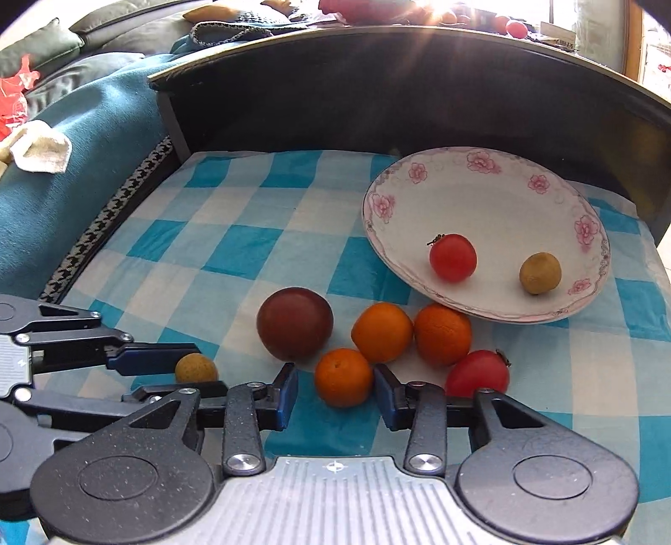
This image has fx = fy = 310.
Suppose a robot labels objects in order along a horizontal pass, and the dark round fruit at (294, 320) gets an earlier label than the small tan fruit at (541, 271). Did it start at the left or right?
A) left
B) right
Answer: A) left
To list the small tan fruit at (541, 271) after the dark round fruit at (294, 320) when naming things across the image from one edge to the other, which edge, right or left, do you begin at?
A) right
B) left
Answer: B) left
